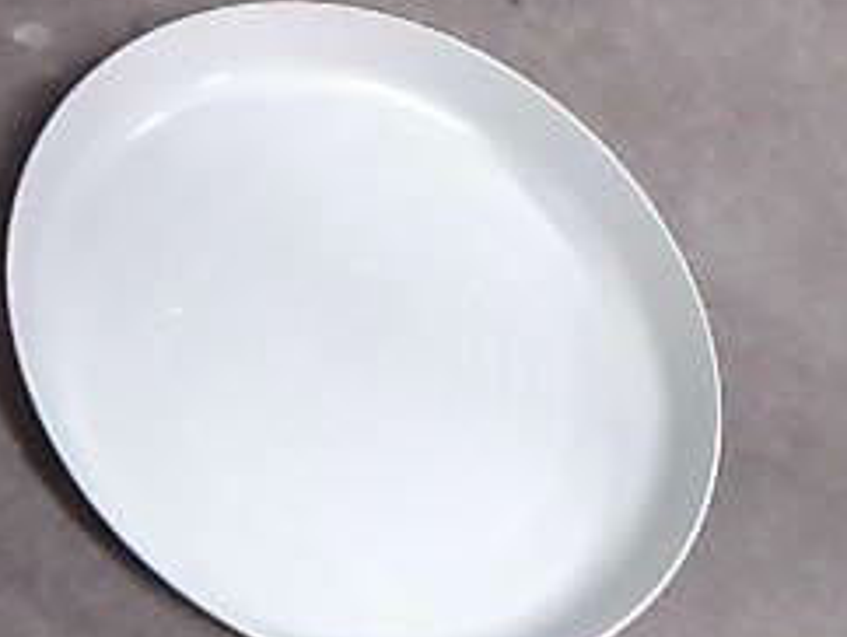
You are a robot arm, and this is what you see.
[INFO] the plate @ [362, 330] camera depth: 40 centimeters
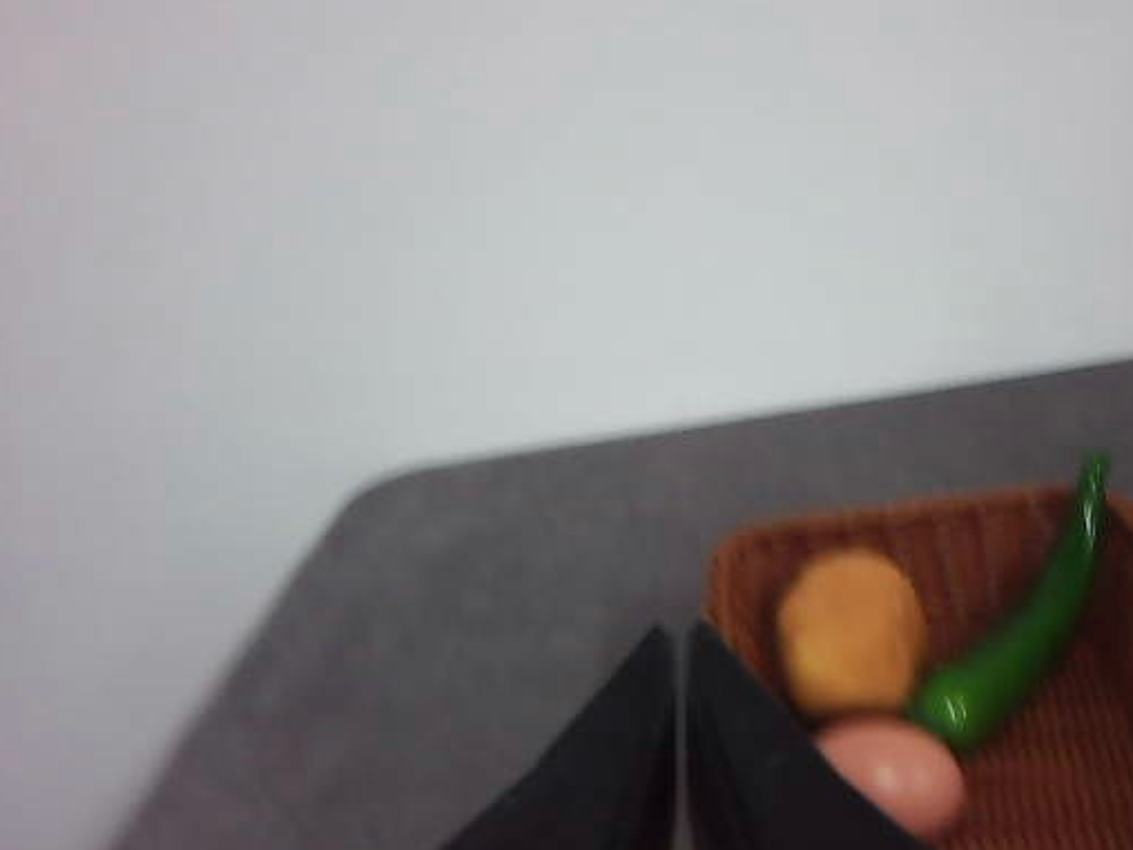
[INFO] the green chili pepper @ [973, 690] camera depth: 39 centimeters
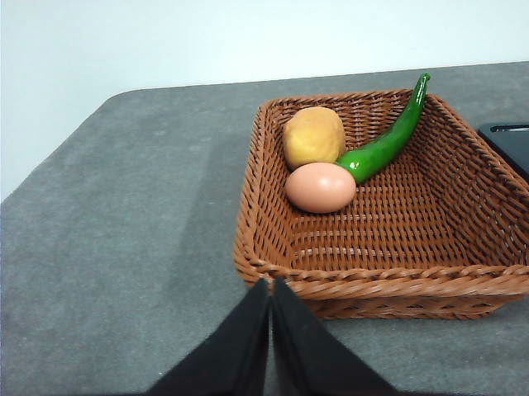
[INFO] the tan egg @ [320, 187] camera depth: 31 centimeters
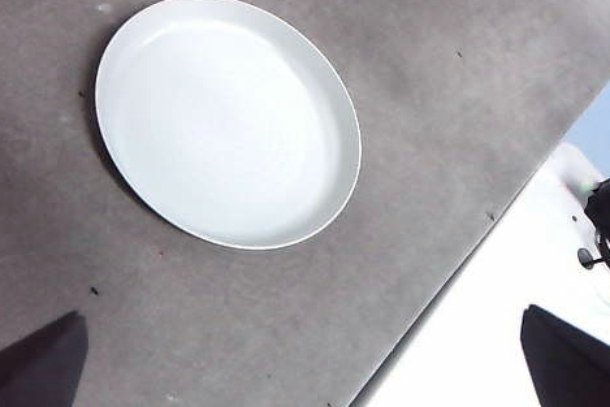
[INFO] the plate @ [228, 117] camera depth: 41 centimeters
